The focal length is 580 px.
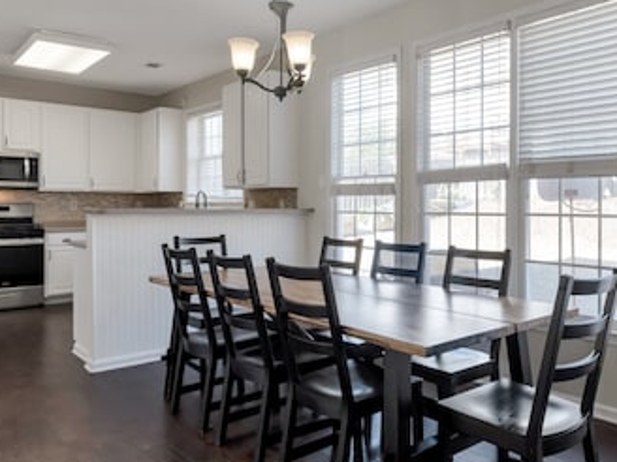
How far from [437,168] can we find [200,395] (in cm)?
213

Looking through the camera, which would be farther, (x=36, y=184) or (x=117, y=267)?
(x=36, y=184)

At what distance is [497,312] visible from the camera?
224cm

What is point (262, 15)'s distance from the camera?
4537 mm

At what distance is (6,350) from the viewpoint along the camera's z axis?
4845mm

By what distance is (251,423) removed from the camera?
315 cm

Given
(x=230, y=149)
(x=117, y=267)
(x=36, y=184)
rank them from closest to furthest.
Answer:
1. (x=117, y=267)
2. (x=230, y=149)
3. (x=36, y=184)

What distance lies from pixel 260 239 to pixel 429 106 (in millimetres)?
1796

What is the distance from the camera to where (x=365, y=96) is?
449 cm

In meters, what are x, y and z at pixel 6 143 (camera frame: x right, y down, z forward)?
(-3.32, -0.98, 6.74)

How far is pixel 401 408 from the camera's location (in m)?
2.00

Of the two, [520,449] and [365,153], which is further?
[365,153]

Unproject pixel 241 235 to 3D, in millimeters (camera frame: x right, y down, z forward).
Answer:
(-519, 33, 4721)

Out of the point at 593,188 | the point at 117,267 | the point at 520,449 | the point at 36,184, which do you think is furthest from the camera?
the point at 36,184

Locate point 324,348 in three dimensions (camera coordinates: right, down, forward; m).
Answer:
(0.07, 0.44, 2.19)

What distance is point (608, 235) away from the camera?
9.74 feet

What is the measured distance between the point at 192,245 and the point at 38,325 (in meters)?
2.41

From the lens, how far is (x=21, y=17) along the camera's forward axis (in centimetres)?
476

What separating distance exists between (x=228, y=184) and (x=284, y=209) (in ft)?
2.52

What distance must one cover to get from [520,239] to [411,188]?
0.96 metres

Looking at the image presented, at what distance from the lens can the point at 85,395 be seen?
3692mm

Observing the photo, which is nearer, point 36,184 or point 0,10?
point 0,10

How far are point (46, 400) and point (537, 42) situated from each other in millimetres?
3590
